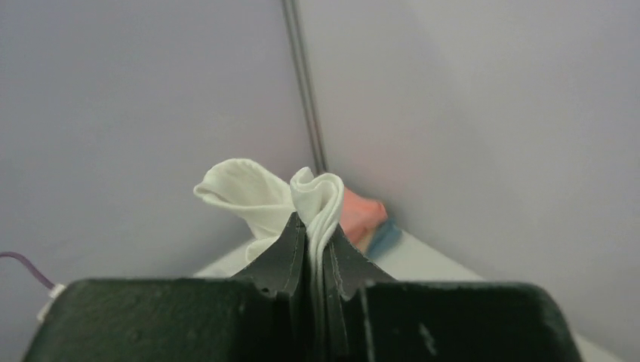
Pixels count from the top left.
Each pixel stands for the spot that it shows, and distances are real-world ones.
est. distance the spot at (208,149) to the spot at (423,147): 481 millimeters.
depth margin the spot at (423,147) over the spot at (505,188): 102 millimeters.
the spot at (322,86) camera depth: 817 millimeters.
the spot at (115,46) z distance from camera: 585 millimeters.
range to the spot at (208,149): 765 millimeters.
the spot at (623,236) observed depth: 432 millimeters.
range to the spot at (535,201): 506 millimeters.
